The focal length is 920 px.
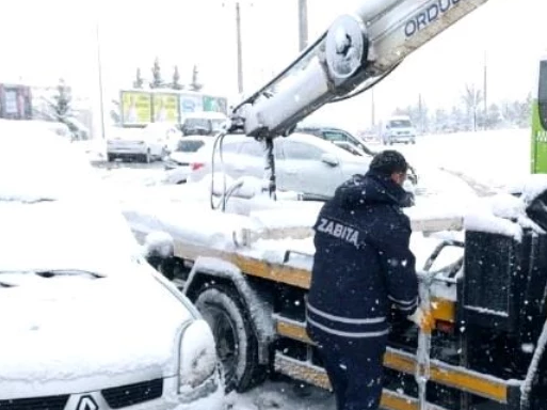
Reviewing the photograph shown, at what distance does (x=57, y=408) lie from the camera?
4116mm

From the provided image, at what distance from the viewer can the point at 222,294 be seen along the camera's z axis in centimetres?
665

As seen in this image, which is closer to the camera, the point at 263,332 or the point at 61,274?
the point at 61,274

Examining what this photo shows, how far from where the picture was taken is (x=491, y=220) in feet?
15.0

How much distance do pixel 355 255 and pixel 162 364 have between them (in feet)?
3.75

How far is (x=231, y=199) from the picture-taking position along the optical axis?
8.46 m

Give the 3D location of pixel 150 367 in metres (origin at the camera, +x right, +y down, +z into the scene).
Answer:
(-0.56, 0.76, 4.36)

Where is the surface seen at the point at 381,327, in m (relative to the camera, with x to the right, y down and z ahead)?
(0.57, 0.65, 4.88)

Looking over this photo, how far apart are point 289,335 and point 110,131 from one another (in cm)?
3384

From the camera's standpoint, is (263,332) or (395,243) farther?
(263,332)

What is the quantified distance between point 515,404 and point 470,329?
19.0 inches

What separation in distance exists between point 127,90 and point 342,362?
53737 mm

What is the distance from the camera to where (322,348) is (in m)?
5.07

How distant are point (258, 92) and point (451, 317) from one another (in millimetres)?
3206

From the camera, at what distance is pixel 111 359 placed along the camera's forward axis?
14.0ft

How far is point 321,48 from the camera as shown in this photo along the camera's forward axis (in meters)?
6.80

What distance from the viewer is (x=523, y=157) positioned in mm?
39558

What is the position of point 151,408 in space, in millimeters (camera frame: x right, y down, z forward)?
(-557, 943, 4348)

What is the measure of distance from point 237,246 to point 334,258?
1701 mm

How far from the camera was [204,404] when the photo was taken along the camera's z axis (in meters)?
4.52
